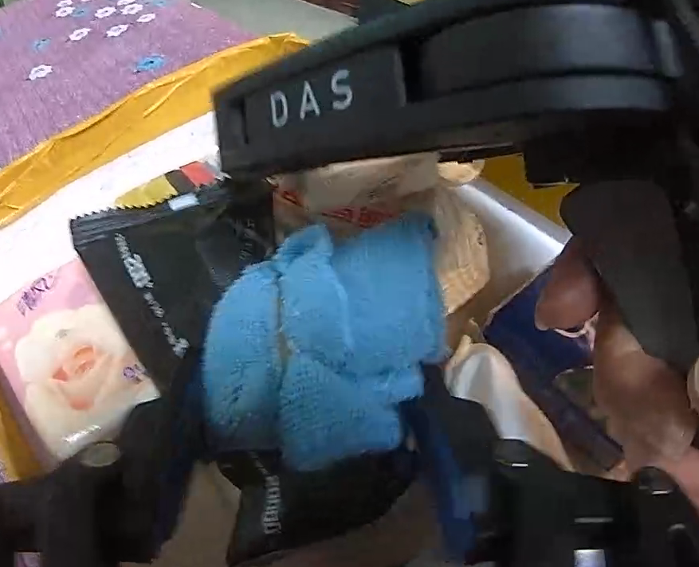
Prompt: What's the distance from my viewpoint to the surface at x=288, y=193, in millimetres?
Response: 160 mm.

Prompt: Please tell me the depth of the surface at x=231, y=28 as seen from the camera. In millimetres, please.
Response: 379 mm.

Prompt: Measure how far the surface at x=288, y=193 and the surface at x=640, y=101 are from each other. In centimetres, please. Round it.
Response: 12 cm.

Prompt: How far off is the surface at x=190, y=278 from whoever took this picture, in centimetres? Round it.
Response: 14 cm.

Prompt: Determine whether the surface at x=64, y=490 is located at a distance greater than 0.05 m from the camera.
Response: Yes.

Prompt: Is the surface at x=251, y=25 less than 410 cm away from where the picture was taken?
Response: Yes.

